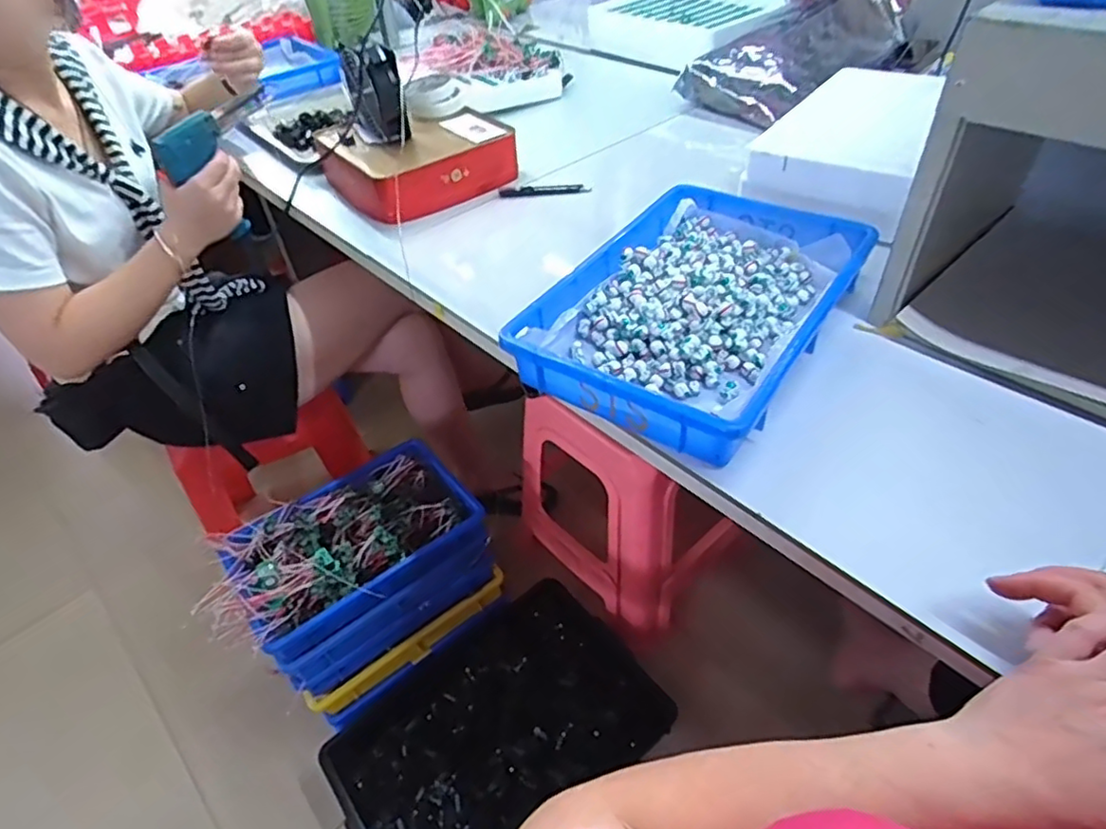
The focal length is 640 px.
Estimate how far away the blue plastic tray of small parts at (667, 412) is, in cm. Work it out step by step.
Edge pixels: (498, 341), (875, 232)
Real span ~ 40.6 cm
Apparent span = sqrt((875 - 498)**2 + (341 - 232)**2) = 392 px
Depth = focal length * real span / apparent span = 640 * 40.6 / 392 = 66.3 cm
